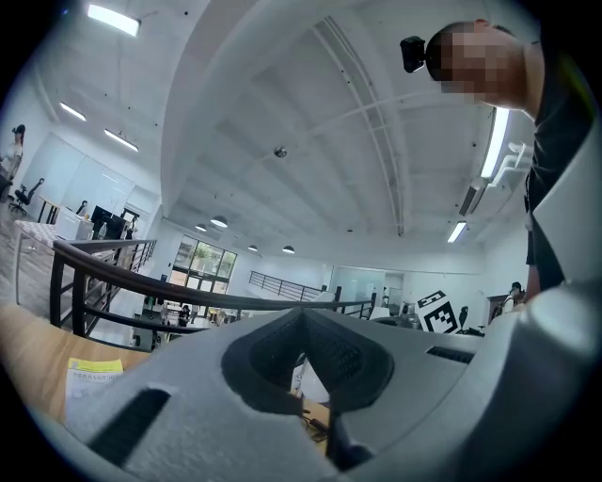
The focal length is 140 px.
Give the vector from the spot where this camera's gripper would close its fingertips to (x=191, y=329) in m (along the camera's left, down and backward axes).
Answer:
(0.639, 0.471, -0.504)

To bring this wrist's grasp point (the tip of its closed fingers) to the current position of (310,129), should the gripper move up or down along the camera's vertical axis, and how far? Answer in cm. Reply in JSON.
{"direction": "up", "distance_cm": 208.3}

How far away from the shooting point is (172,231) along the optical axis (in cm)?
564.1

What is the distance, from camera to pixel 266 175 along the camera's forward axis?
3.784 metres

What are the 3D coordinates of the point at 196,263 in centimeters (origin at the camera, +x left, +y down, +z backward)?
(553.2, 126.6, -644.9)

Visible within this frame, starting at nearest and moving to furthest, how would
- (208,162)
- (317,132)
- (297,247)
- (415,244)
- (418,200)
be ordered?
1. (317,132)
2. (418,200)
3. (208,162)
4. (415,244)
5. (297,247)

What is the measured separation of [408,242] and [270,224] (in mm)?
6072

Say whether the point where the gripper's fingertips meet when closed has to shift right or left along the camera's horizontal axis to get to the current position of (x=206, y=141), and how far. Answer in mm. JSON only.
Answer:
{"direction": "left", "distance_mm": 2307}

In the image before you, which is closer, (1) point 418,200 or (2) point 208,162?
(1) point 418,200

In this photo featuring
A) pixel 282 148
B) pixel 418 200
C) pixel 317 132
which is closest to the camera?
pixel 282 148

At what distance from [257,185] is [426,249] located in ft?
21.167

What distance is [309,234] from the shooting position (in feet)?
22.191

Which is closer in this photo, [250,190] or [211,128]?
[211,128]

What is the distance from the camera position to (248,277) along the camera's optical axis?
23.981 feet

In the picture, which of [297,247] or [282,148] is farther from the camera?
[297,247]

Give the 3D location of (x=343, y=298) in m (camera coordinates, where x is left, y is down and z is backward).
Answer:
(-2.014, 2.825, -6.263)

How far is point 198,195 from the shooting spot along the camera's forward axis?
5.166 m

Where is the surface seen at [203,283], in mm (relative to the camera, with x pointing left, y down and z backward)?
(5332, 2450, -6705)

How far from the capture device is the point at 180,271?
605.3 cm

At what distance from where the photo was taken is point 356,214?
459.2 centimetres

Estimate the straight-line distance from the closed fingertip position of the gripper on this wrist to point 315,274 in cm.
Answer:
647.2

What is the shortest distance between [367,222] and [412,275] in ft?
9.253

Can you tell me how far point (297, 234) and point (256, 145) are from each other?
4.717 metres

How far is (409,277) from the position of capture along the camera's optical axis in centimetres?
470.5

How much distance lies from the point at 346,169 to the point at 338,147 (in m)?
0.625

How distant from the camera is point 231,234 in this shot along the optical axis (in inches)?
271.88

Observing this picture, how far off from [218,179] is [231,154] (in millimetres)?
1374
